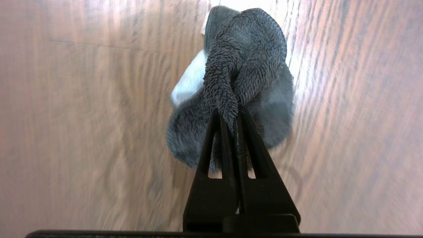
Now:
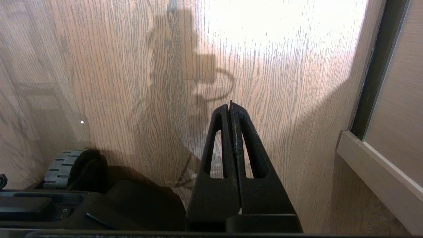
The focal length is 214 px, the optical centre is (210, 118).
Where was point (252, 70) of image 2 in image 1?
out of view
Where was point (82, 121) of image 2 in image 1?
out of view
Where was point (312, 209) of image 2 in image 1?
out of view
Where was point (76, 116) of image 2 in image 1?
out of view
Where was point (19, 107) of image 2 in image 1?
out of view
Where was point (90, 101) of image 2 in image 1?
out of view
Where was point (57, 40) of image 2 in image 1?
out of view
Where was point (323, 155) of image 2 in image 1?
out of view
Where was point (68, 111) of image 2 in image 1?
out of view
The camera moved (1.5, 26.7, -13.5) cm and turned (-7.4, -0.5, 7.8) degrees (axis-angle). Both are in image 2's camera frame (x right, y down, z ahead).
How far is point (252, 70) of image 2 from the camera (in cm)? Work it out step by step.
Same point in image 1: out of view, so can't triangulate
Depth ≈ 45.1 cm
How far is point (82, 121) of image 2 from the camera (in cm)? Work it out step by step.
Same point in image 1: out of view, so can't triangulate
Depth ≈ 50.7 cm
